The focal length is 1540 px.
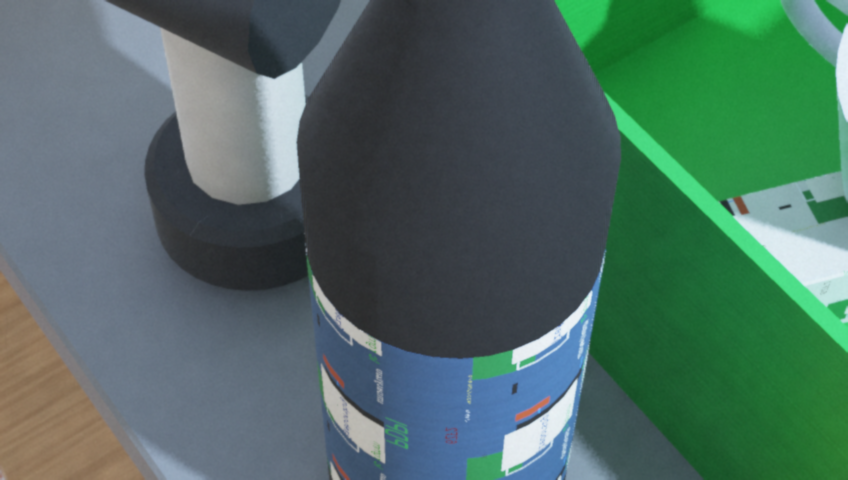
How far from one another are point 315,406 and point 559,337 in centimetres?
17.2

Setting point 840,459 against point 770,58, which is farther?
point 770,58

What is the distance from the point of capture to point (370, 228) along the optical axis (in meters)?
0.340

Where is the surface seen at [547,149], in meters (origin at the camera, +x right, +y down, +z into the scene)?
(0.026, -0.019, 0.330)

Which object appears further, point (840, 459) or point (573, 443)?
point (573, 443)

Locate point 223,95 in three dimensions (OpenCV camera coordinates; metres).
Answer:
(-0.064, -0.046, 0.492)

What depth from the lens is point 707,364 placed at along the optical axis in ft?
1.555

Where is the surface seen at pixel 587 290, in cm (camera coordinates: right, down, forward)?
(4.0, 1.2, 37.6)

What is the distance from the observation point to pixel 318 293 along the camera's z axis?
1.261ft

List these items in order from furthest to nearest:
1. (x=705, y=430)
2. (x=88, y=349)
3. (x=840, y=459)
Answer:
(x=88, y=349)
(x=705, y=430)
(x=840, y=459)

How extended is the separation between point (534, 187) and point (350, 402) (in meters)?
0.103

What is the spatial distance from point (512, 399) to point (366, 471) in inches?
2.50

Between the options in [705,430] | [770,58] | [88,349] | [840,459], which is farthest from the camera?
[770,58]

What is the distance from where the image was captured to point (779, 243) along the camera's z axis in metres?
0.526

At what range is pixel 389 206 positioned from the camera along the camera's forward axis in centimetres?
33.4

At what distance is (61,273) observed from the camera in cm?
56.4

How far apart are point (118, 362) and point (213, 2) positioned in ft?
0.510

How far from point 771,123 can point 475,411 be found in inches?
10.27

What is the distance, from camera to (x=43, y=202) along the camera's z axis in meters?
0.582

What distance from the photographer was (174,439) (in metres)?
0.524

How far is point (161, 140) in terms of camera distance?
1.821 feet

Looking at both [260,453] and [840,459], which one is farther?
[260,453]

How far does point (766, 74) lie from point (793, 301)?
0.222m
